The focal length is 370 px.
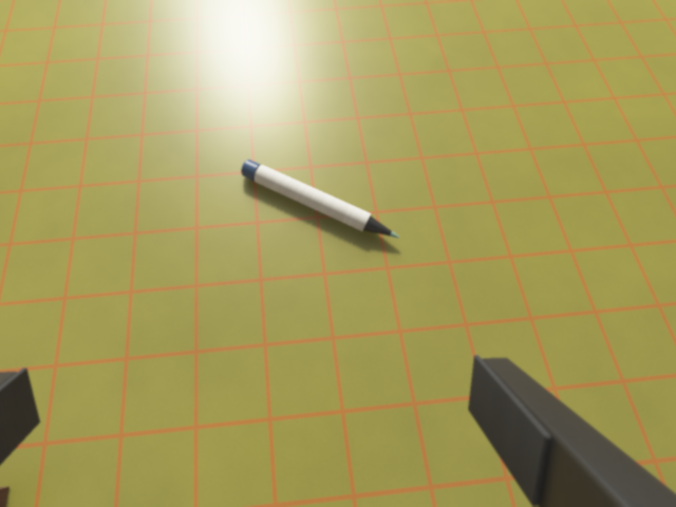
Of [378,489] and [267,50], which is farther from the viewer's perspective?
[267,50]

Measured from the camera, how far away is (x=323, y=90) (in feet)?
0.738

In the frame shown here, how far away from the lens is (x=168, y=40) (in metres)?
0.229

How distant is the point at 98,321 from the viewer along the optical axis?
6.36 inches

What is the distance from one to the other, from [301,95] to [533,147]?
13.5cm

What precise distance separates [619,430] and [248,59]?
26.7cm

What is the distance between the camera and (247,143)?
20.6 cm

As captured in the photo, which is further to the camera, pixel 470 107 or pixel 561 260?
pixel 470 107

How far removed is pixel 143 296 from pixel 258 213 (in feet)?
0.225

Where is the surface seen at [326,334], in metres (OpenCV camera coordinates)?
(-0.006, 0.037, 0.171)

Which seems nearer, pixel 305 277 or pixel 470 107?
pixel 305 277

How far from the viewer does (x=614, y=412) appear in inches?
6.79

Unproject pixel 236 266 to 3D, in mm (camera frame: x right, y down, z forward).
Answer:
(-50, 6, 178)

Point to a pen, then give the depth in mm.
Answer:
(314, 199), 186 mm

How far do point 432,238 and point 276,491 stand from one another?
5.25 inches

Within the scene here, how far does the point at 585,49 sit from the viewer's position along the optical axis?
25.6 cm

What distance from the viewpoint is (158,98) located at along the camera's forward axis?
0.212 meters

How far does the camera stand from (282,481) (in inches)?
5.81
